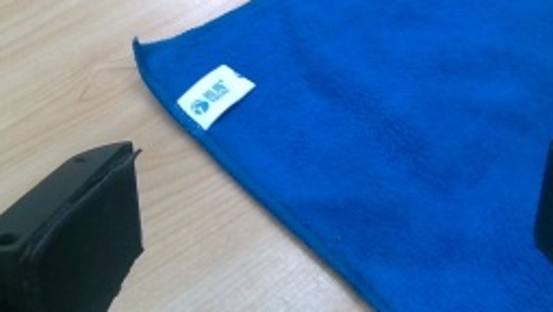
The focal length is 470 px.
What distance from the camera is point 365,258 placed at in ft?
0.589

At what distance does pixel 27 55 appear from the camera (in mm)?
237

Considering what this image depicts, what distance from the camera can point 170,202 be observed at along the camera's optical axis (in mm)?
194

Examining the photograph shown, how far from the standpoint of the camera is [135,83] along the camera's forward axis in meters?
0.228

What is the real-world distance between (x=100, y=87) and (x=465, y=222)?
175 mm

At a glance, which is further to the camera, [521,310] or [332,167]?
[332,167]

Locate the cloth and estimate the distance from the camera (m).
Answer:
[434, 94], 0.222 m

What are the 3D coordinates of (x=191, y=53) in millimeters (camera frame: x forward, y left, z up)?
(234, 42, 52)

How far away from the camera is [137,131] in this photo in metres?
0.213

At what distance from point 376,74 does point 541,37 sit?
9.7 centimetres

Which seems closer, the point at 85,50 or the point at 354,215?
the point at 354,215

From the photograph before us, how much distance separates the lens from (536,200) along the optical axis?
19.3 cm

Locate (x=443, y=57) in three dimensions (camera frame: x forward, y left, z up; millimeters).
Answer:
(237, -86, 51)

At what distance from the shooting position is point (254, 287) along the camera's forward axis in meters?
0.176

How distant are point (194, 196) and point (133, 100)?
0.060 metres

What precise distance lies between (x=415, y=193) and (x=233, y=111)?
0.290ft

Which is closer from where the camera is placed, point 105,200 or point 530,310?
point 105,200

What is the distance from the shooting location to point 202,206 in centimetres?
19.3
